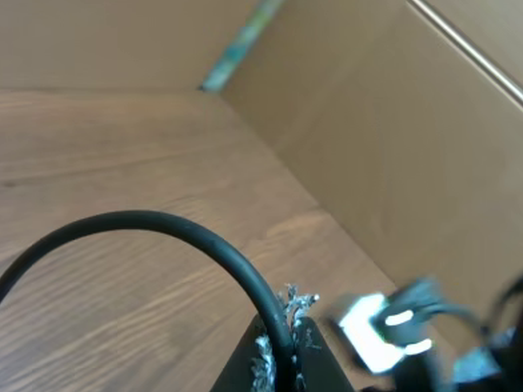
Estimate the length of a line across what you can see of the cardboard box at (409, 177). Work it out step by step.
Actual size ≈ 41.9 cm
Edge pixels: (355, 237), (496, 84)
Size in pixels = sqrt((496 - 355)^2 + (237 - 84)^2) = 208 px
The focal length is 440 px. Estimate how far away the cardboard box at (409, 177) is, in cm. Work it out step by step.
Distance from the camera = focal length * actual size / size in pixels = 440 * 41.9 / 208 = 88.6 cm
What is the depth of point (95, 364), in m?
0.431
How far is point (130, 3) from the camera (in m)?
0.661
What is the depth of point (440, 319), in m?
0.912
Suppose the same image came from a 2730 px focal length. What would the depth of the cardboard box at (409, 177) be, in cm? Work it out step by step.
Distance from the camera = focal length * actual size / size in pixels = 2730 * 41.9 / 208 = 549.9 cm
